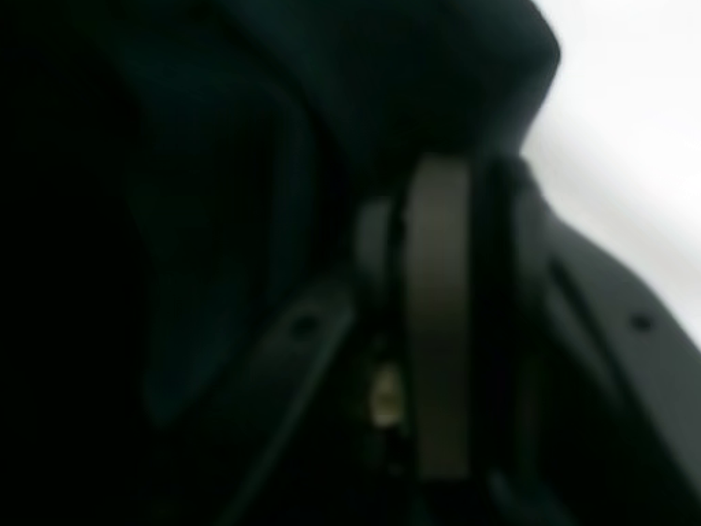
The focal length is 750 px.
Question: i need the depth for the point at (615, 289)
(in metres)
Answer: approximately 0.083 m

Question: Can you estimate how far the point at (700, 384) is from the point at (626, 167) (metres)?
Answer: approximately 0.081 m

Question: Which one's nearer, the point at (700, 384) or the point at (626, 167)?
Answer: the point at (700, 384)

Question: How far does the point at (659, 56) lie from the point of view of this shot (metres)?
Answer: approximately 0.134 m

Question: i need the depth for the point at (660, 51)
(in metres)
Answer: approximately 0.134 m

